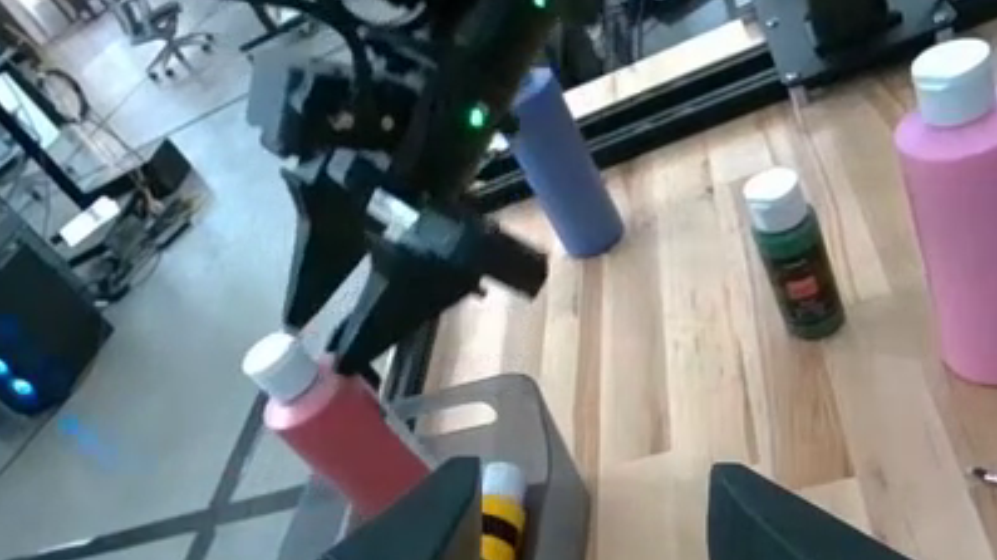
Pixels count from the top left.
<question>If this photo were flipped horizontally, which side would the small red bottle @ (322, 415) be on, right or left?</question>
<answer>right</answer>
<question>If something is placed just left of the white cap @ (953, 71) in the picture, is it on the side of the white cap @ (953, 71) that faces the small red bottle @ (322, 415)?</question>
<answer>yes</answer>
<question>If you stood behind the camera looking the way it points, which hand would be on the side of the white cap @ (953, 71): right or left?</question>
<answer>right</answer>
